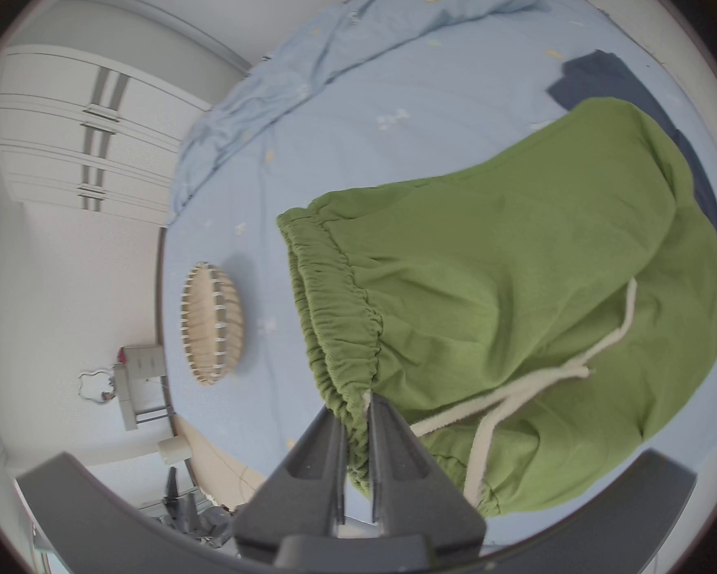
depth at the surface at 261,304	15.4 inches
the surface at 376,104 camera range	11.8 inches
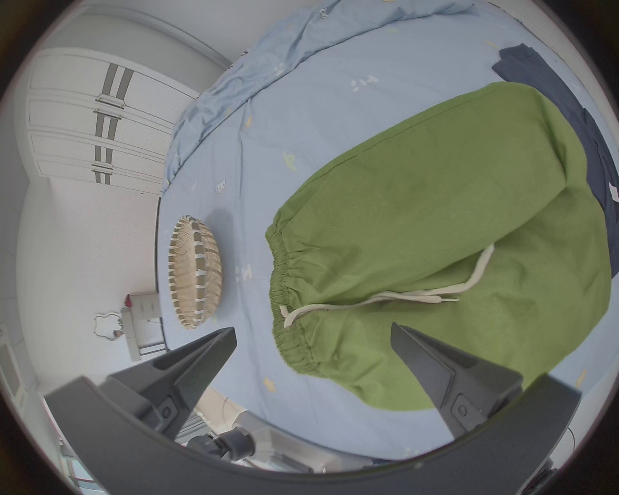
depth at the surface at 252,135	13.7 inches
the surface at 205,218 camera range	17.1 inches
